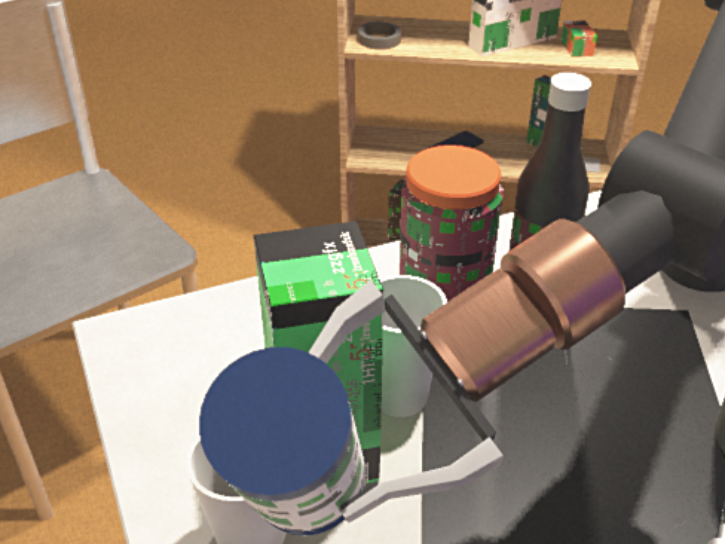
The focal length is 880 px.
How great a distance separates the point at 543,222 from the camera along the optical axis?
0.71 meters

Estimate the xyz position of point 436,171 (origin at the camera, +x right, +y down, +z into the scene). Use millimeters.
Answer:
(61, -82, 720)

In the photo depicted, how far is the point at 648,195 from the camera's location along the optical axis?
503 millimetres

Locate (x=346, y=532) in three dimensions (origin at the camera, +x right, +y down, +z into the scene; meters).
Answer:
(-0.011, 0.187, 0.624)

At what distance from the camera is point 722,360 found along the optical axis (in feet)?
2.49

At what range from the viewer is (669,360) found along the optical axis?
0.76m

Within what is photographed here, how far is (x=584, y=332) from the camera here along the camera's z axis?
0.49 meters

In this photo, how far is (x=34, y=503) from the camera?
1707mm

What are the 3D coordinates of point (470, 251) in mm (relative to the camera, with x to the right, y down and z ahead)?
(90, -17, 726)

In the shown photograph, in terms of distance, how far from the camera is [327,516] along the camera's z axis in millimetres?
458

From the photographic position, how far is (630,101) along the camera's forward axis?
6.527 ft

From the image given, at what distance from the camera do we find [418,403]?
703 millimetres
